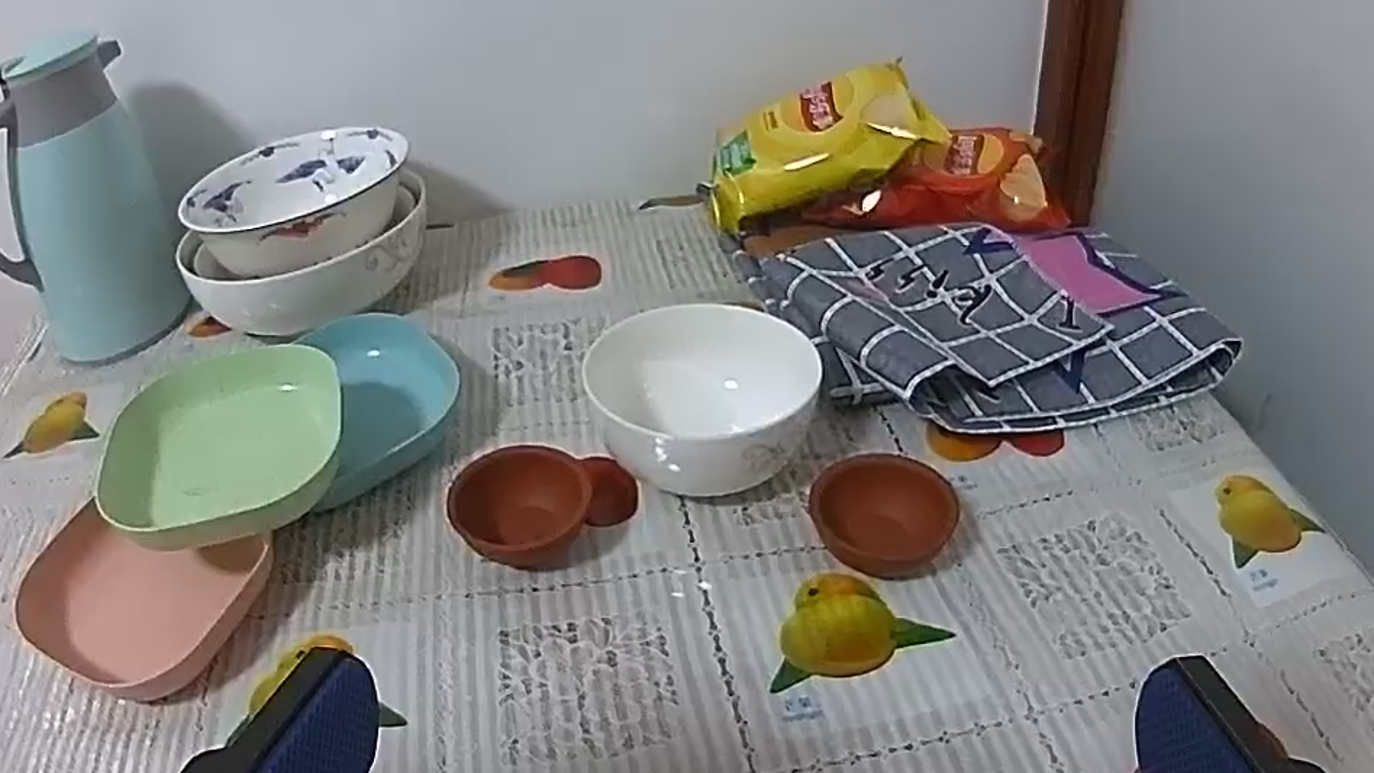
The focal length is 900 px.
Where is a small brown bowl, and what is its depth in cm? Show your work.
Location: (881, 512)
Endpoints: (810, 515), (958, 515)
Span in pixels = 958 - 810 = 148 px
Actual span ≈ 7.1 cm
Distance = focal length * actual span / span in pixels = 900 * 7.1 / 148 = 43.2 cm
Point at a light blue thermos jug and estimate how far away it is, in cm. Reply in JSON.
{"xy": [84, 197], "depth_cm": 48.8}
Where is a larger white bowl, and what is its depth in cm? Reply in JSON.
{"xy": [286, 302], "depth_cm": 52.0}
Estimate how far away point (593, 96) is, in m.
0.699
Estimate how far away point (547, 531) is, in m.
0.429
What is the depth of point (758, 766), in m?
0.334
